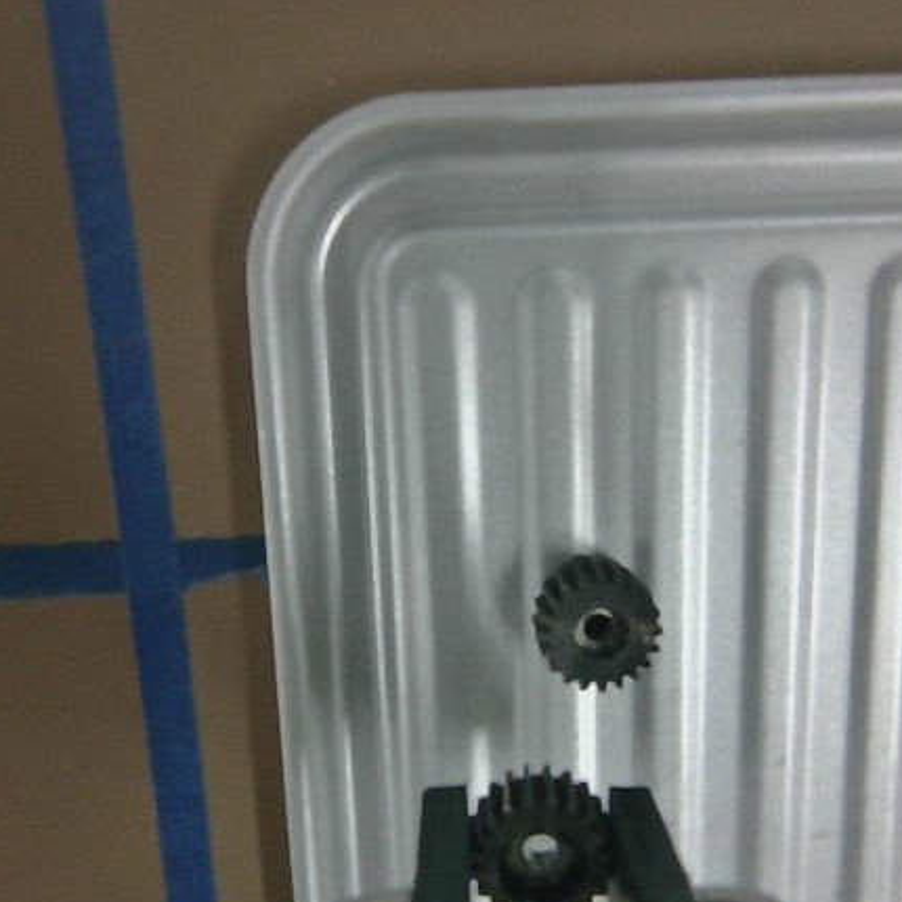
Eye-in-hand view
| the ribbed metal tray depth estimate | 16.9 cm |
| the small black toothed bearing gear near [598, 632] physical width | 2.2 cm |
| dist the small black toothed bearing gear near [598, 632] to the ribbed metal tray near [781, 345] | 5.9 cm |
